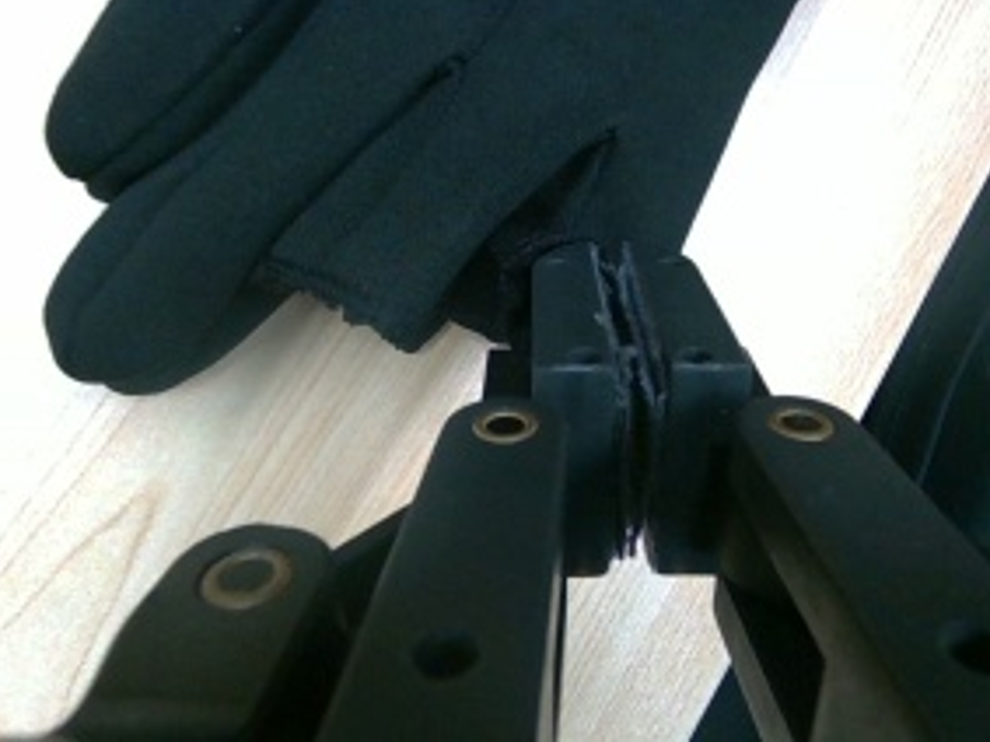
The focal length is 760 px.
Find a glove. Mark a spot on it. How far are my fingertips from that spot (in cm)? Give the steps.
Where the fingertips would meet: at (624, 335), depth ≈ 11.2 cm
Glove: at (393, 92), depth ≈ 12.7 cm
Ahead = object depth − fingertip depth = 12.7 − 11.2 = 1.5 cm
Right of the fingertips ≈ -3.7 cm
Down from the fingertips ≈ -4.0 cm
Straight-line distance = √(ahead² + right² + down²) = √(1.5² + (-3.7)² + (-4.0)²) = 5.7 cm
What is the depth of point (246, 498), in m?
0.148
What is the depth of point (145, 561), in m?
0.143
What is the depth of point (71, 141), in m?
0.129
